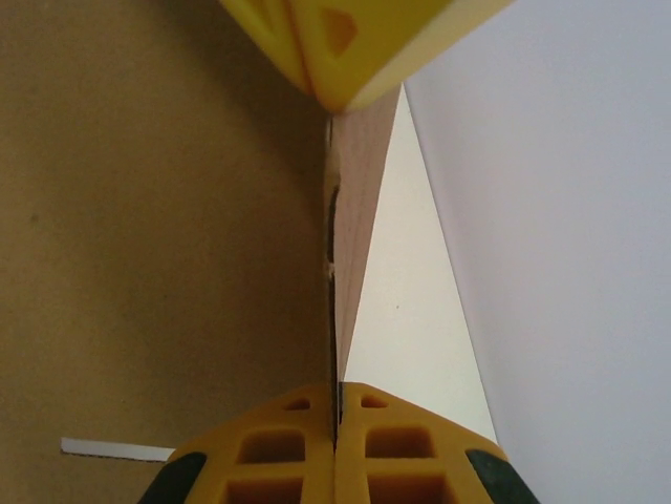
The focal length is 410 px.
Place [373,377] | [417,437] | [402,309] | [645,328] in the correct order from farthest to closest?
[645,328], [402,309], [373,377], [417,437]

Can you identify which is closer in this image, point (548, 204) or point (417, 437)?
point (417, 437)

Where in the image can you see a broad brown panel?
[157,210]

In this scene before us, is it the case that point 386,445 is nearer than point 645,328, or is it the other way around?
point 386,445

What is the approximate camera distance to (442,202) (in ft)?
1.50

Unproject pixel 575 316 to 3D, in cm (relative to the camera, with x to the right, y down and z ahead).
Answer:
(24.3, 6.7, 41.6)

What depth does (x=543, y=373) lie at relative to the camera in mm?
455

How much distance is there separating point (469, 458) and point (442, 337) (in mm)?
339

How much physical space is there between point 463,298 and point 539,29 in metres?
0.28

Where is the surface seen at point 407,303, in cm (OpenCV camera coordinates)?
(5.7, 4.3, 33.8)

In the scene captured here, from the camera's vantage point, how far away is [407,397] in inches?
12.62

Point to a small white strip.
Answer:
[115,449]

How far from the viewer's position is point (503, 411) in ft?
1.65

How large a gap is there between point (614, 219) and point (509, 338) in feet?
0.56

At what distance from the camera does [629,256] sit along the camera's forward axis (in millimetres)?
369

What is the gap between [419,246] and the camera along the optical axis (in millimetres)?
368

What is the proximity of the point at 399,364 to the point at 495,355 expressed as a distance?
0.22m

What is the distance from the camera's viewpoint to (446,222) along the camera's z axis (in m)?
0.46

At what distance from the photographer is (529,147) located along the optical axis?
387 millimetres
